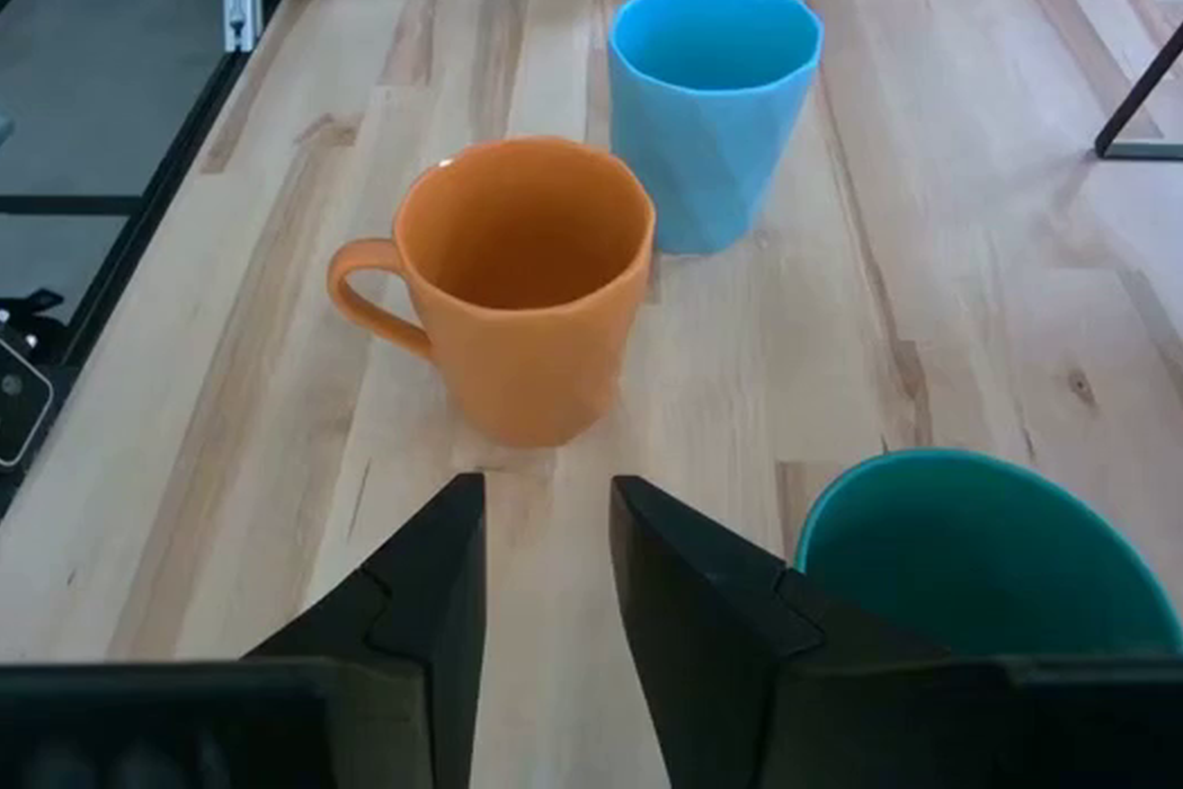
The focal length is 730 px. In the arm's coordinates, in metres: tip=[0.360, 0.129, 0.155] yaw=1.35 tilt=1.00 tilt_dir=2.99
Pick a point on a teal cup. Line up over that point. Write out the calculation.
Teal cup: pixel (947, 539)
Going straight down, the gripper lands at: (583, 734)
Error right in the image ~ 0.100 m
Error up in the image ~ 0.032 m
Image right, in the arm's axes = (cos(yaw), sin(yaw)) = (cos(1.35), sin(1.35)) = (0.219, 0.976)
Image up, in the arm's axes = (-sin(yaw), cos(yaw)) = (-0.976, 0.219)
Move = error right * image right + error up * image up = 0.100 * (0.219, 0.976) + 0.032 * (-0.976, 0.219) = (-0.009, 0.105) m
New position = tip + move = (0.360, 0.129) + (-0.009, 0.105) = (0.351, 0.234) m
Length of the move = sqrt((-0.009)**2 + 0.105**2) = 0.105 m
Lined up before the move (within 0.02 m)? 0.105 >= 0.02, so no
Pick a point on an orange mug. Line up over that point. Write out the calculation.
Orange mug: pixel (517, 251)
Going straight down, the gripper lands at: (583, 734)
Error right in the image ~ -0.015 m
Error up in the image ~ 0.167 m
Image right, in the arm's axes = (cos(yaw), sin(yaw)) = (cos(1.35), sin(1.35)) = (0.219, 0.976)
Image up, in the arm's axes = (-sin(yaw), cos(yaw)) = (-0.976, 0.219)
Move = error right * image right + error up * image up = -0.015 * (0.219, 0.976) + 0.167 * (-0.976, 0.219) = (-0.166, 0.022) m
New position = tip + move = (0.360, 0.129) + (-0.166, 0.022) = (0.194, 0.151) m
Length of the move = sqrt((-0.166)**2 + 0.022**2) = 0.167 m
Lined up before the move (within 0.02 m)? 0.167 >= 0.02, so no
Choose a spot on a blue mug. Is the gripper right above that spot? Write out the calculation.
Blue mug: pixel (713, 37)
Going straight down, the gripper lands at: (583, 734)
Error right in the image ~ 0.079 m
Error up in the image ~ 0.275 m
Image right, in the arm's axes = (cos(yaw), sin(yaw)) = (cos(1.35), sin(1.35)) = (0.219, 0.976)
Image up, in the arm's axes = (-sin(yaw), cos(yaw)) = (-0.976, 0.219)
Move = error right * image right + error up * image up = 0.079 * (0.219, 0.976) + 0.275 * (-0.976, 0.219) = (-0.251, 0.137) m
New position = tip + move = (0.360, 0.129) + (-0.251, 0.137) = (0.109, 0.266) m
Length of the move = sqrt((-0.251)**2 + 0.137**2) = 0.286 m
Lined up (within 0.02 m)? 0.286 >= 0.02, so no
